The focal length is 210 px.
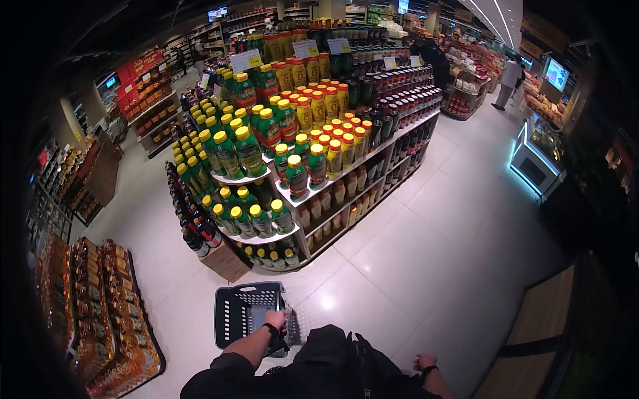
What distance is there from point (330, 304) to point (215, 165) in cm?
118.3

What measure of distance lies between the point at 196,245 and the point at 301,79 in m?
1.094

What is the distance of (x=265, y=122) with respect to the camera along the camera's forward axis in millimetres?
764

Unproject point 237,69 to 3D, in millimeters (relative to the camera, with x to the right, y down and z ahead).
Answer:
(-448, -628, 706)

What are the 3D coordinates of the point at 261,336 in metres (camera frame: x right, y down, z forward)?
(-0.217, 0.382, 0.481)

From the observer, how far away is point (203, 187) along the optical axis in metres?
0.920

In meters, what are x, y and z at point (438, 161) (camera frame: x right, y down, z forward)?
(1.307, -0.556, 2.336)

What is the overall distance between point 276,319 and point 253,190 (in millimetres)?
609

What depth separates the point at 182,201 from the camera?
106.9 centimetres

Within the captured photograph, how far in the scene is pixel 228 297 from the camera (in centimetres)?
106.1

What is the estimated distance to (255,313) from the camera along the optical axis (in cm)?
125.3

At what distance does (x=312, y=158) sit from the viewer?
2.831 feet

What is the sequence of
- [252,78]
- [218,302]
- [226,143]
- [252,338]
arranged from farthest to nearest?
[218,302]
[252,78]
[226,143]
[252,338]

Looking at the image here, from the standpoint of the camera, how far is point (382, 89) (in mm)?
1150

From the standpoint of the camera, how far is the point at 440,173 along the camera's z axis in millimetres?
2192

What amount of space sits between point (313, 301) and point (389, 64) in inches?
72.43

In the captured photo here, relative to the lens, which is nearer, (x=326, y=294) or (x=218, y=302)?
(x=218, y=302)

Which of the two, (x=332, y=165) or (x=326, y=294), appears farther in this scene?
(x=326, y=294)

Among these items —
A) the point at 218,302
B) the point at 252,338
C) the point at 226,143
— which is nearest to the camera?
the point at 252,338

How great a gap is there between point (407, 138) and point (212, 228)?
1.528 meters

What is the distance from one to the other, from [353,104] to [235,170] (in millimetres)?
765

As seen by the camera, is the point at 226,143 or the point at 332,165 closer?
the point at 226,143

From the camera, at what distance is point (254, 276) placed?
144.4 cm
